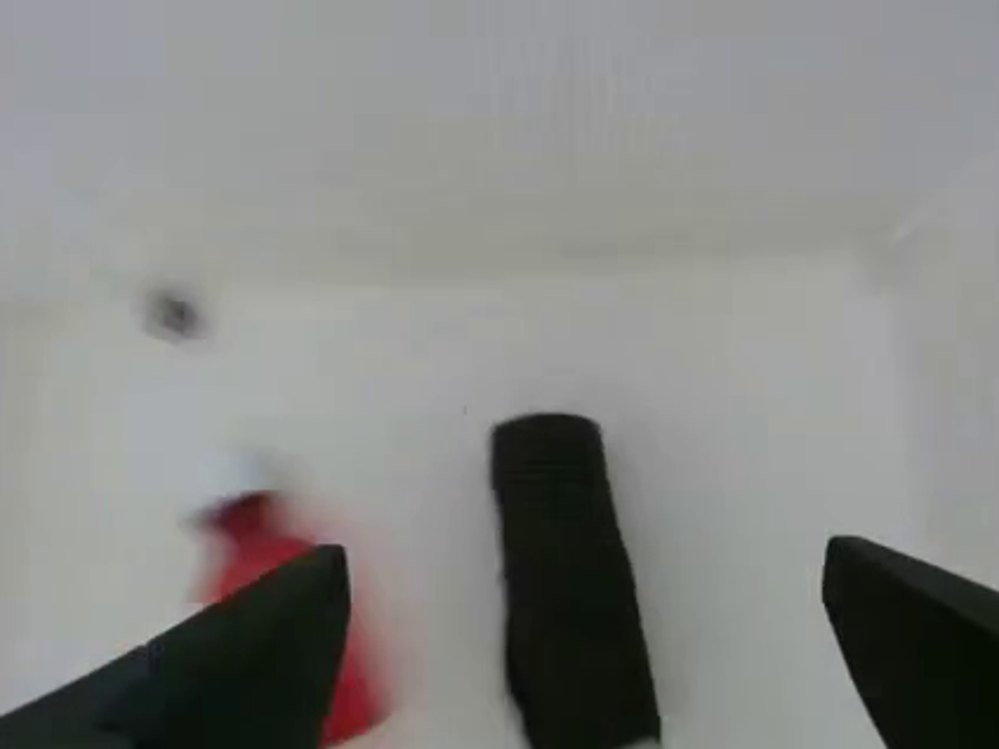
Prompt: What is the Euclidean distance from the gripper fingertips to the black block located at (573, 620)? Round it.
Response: 13 centimeters

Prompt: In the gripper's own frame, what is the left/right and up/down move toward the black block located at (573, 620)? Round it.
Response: Right by 1 centimeter, down by 8 centimeters

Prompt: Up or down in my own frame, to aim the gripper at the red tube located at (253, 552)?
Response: Down

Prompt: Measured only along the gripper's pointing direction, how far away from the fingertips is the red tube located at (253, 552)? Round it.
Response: 15 centimeters

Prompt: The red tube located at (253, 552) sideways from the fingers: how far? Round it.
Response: Left by 10 centimeters

